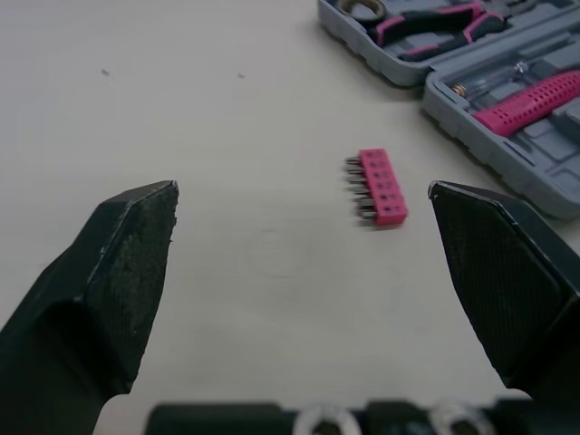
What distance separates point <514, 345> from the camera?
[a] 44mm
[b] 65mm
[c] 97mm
b
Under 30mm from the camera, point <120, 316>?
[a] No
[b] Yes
a
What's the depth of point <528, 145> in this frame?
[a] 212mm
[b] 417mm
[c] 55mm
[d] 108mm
a
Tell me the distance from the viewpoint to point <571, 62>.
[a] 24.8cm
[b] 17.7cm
a
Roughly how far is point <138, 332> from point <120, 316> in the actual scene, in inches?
0.3in.
